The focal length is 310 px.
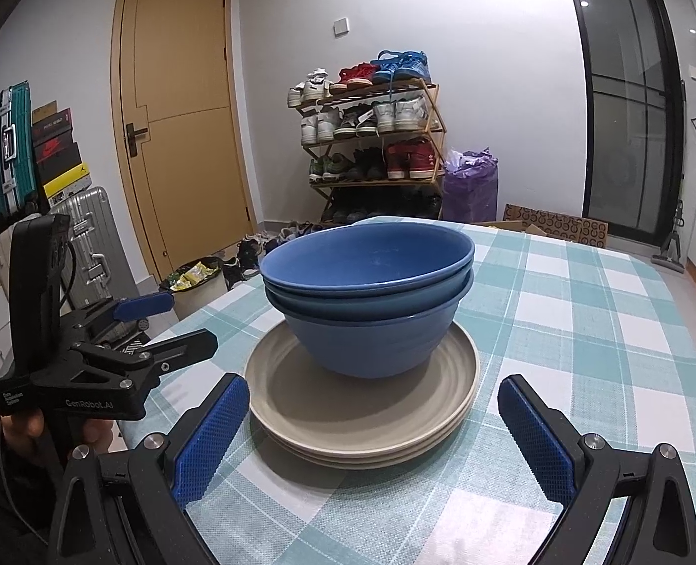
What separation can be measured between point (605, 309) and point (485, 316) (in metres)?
0.18

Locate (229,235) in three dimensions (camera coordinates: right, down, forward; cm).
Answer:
(-88.3, -35.0, 212.4)

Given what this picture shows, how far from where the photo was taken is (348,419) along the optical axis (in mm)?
215

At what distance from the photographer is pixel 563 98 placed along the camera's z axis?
0.83m

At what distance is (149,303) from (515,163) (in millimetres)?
1358

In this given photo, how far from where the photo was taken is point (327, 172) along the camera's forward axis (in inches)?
54.55

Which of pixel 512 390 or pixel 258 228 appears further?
pixel 258 228

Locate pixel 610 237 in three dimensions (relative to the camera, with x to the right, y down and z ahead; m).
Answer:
(1.655, -0.305, 1.390)

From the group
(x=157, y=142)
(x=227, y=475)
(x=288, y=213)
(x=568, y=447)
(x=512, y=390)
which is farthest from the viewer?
(x=288, y=213)

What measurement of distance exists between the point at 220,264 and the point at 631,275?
3.883ft

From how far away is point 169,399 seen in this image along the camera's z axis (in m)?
0.27

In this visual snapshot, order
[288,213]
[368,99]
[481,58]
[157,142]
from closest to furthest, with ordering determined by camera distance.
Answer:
1. [481,58]
2. [368,99]
3. [157,142]
4. [288,213]

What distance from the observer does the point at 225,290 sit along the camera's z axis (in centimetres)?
104.5

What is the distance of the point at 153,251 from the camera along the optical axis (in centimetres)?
167.0

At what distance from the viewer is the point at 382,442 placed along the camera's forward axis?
0.617 ft

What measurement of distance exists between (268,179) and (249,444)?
7.031ft

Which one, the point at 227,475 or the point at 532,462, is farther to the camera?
the point at 227,475

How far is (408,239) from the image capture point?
0.29 metres

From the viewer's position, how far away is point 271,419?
0.686ft

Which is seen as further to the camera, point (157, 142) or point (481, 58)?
point (157, 142)

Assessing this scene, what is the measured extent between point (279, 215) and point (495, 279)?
2.00 metres

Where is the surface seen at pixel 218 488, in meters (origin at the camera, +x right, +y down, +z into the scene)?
(-0.105, 0.157, 0.181)

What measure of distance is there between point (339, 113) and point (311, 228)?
0.70m
